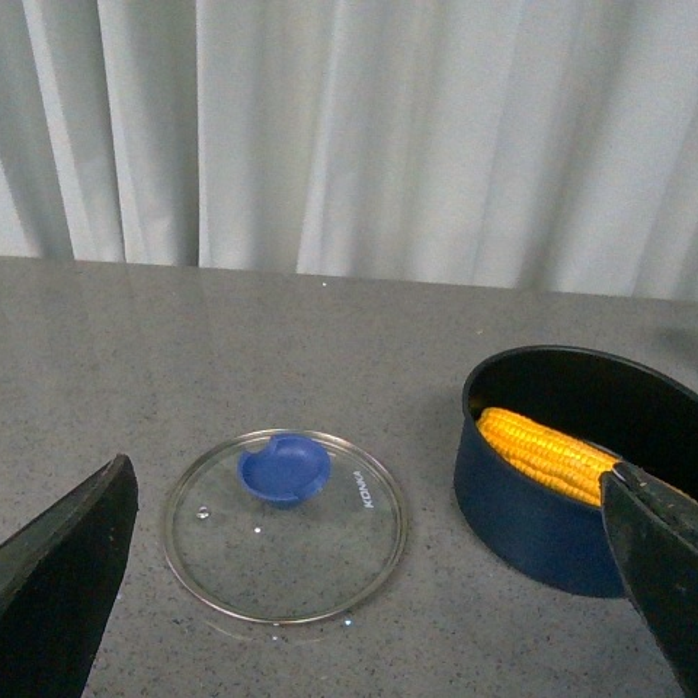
Q1. What planar move lines the claw up with the lid seen at 263,556, no forward motion? [centimeters]
A1. Move the gripper 3.9 centimeters to the left and 23.3 centimeters down.

Q2. How much approach distance remains between the fingertips and the lid seen at 263,556? [centimeters]
A2. 18.6 centimeters in the pointing direction.

Q3. Right or left: which way to slide the gripper toward the corn?
A3. From what I can see, right.

Q4. In the direction the fingers point, how far is the corn ahead of the jaws? [centimeters]
A4. Looks like 21.4 centimeters.

